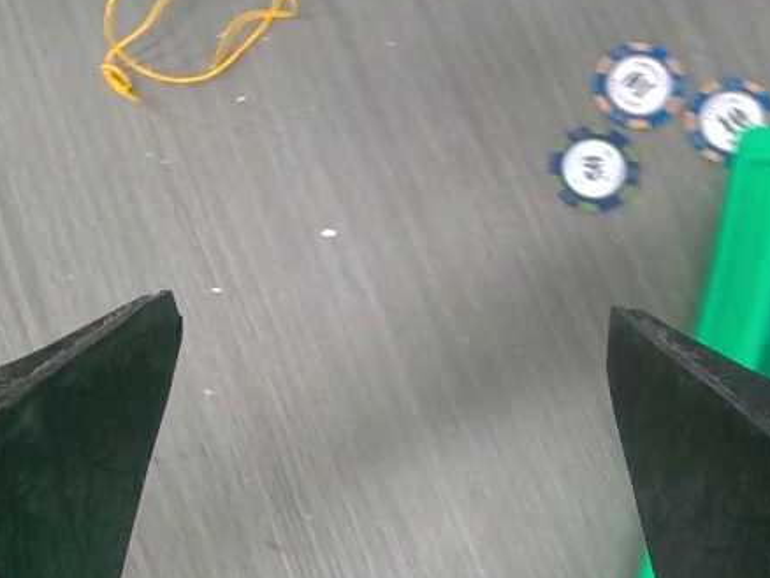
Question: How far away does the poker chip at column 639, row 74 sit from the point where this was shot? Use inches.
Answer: 13.8

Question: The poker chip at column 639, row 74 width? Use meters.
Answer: 0.039

